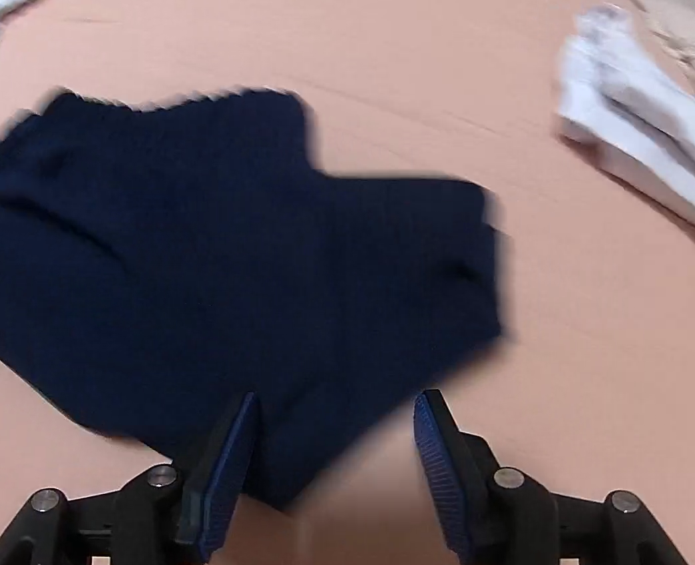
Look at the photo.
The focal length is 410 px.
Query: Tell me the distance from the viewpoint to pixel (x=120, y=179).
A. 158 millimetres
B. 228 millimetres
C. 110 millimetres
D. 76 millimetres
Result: A
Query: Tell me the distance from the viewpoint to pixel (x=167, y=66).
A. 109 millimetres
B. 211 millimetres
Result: B
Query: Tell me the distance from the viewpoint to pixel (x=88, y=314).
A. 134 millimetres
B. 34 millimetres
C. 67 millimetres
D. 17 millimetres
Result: A
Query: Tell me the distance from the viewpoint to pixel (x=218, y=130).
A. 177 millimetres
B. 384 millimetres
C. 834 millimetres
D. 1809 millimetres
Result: A
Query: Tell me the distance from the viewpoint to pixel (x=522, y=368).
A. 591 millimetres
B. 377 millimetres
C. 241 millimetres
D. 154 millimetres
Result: D
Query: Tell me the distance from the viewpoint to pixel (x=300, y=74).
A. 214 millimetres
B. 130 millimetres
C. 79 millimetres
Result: A
